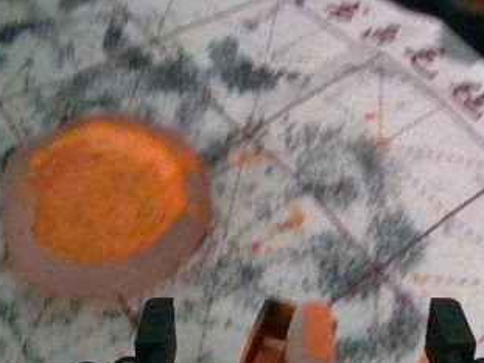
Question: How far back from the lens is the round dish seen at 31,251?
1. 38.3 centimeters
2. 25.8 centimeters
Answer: 2

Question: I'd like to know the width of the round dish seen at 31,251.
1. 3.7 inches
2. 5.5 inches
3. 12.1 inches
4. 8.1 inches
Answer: 1

